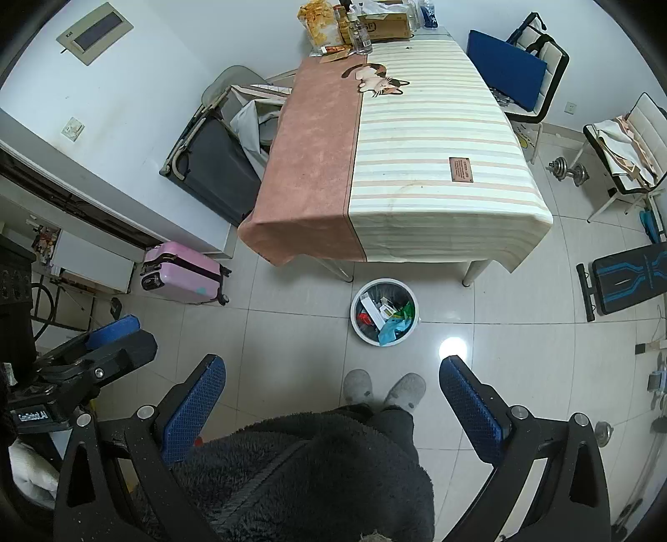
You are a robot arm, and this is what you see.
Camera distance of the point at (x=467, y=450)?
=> 33.9 inches.
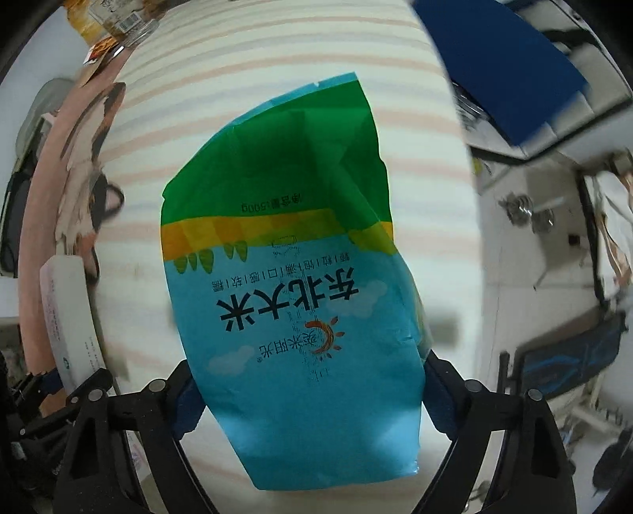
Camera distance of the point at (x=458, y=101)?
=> 16.3 inches.
